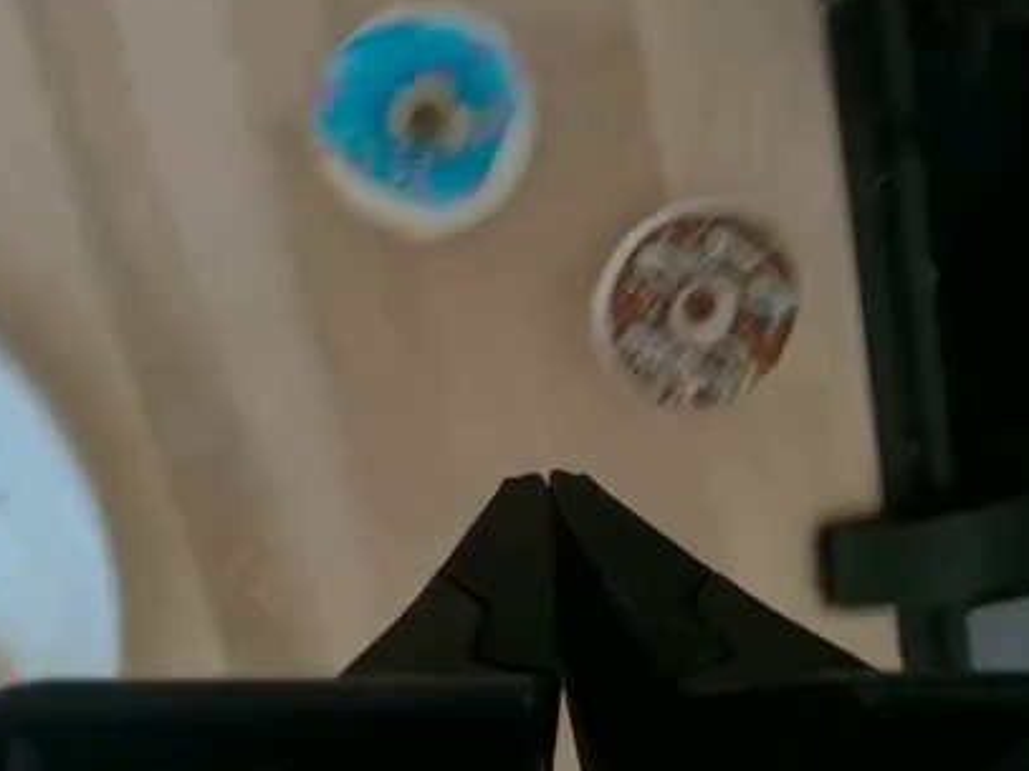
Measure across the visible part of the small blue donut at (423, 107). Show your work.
Actual size ~ 4.8 cm
Opposite edges: (325, 78), (526, 159)
Apparent size = sqrt((526 - 325)**2 + (159 - 78)**2) = 217 px
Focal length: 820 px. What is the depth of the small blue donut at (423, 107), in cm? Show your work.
Distance = focal length * actual size / apparent size = 820 * 4.8 / 217 = 18.1 cm
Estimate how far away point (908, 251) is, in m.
0.207
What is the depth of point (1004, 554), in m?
0.217
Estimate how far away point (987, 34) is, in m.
0.168
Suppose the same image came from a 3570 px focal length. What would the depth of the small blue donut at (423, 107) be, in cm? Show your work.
Distance = focal length * actual size / apparent size = 3570 * 4.8 / 217 = 79.0 cm
